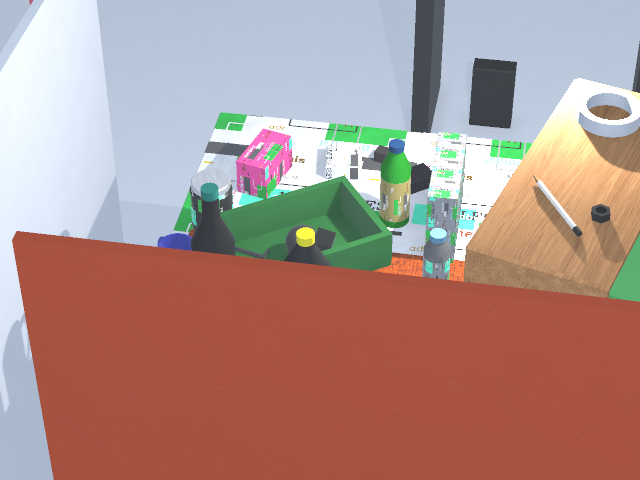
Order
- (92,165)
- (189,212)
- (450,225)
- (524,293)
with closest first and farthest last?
(524,293)
(450,225)
(189,212)
(92,165)

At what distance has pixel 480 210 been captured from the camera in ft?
9.796

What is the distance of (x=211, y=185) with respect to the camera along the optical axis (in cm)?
255.6

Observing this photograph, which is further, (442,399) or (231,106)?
(231,106)

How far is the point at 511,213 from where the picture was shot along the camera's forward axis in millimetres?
2232

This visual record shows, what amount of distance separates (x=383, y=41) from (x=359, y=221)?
202.9 cm

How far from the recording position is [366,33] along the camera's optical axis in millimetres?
4878

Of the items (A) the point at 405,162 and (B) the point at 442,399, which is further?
(A) the point at 405,162

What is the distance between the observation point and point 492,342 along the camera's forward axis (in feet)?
6.668

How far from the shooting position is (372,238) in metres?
2.800

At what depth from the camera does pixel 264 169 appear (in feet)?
9.736

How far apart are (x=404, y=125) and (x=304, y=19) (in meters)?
0.668

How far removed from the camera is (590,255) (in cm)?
215.8

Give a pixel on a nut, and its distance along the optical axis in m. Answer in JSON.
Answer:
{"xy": [600, 213], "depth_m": 2.209}

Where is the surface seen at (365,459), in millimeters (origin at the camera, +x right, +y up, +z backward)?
(67, -322, -2224)

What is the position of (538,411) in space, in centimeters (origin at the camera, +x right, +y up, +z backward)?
(30.2, -23.7, -209.9)

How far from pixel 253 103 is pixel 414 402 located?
2.550 metres

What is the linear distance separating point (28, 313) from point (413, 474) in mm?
605
